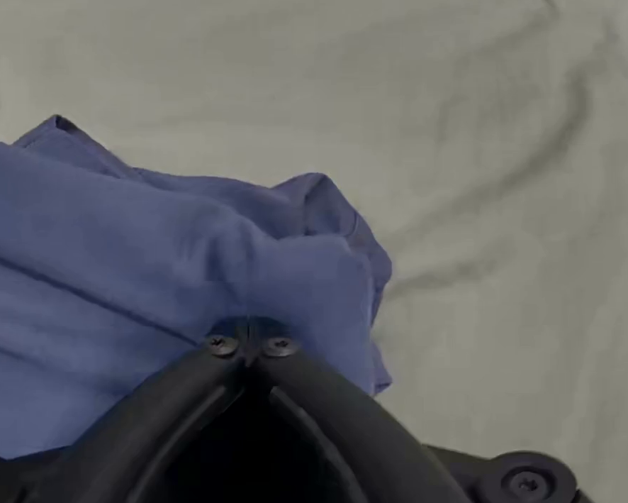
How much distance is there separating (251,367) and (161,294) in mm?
35

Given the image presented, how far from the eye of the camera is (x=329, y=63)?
191 millimetres

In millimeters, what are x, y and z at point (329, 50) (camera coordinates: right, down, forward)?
(11, -106, 196)

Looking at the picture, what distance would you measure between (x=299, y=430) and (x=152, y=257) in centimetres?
6.3

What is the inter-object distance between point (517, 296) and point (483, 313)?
0.017 m

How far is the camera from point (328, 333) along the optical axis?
0.362ft

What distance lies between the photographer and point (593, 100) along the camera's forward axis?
191 millimetres

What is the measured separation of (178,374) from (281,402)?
0.023 meters

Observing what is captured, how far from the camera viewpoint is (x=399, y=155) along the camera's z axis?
0.547 feet

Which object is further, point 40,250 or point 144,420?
point 40,250

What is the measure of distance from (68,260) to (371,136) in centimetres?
13.0

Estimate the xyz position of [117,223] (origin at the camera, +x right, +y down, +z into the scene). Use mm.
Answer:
(-57, -6, 108)

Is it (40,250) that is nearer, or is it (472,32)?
(40,250)

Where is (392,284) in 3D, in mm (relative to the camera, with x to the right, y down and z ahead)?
(28, 12, 142)

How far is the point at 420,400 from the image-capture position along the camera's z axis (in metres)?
0.126

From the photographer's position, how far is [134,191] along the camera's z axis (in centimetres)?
11.2

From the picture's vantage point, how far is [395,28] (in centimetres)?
21.0

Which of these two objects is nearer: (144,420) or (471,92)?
(144,420)

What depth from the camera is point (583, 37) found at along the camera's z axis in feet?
0.730

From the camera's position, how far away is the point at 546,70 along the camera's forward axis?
0.656 ft

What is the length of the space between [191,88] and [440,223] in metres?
0.131

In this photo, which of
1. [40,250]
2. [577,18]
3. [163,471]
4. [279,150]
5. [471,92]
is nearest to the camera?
[163,471]

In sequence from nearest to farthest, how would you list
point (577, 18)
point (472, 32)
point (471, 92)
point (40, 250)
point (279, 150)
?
point (40, 250)
point (279, 150)
point (471, 92)
point (472, 32)
point (577, 18)
